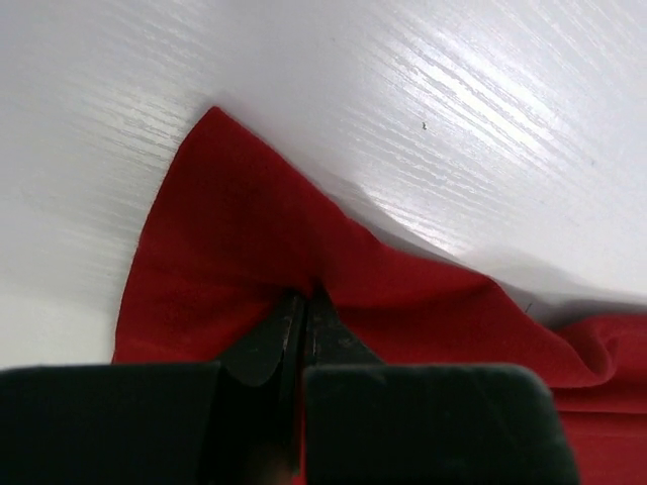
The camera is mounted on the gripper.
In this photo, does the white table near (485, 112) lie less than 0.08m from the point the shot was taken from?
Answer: no
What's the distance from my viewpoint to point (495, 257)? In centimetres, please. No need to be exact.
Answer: around 16cm
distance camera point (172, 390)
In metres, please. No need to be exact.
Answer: around 0.03m
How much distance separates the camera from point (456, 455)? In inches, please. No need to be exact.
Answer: around 1in
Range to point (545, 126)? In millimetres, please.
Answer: around 126mm
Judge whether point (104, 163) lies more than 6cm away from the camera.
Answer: yes
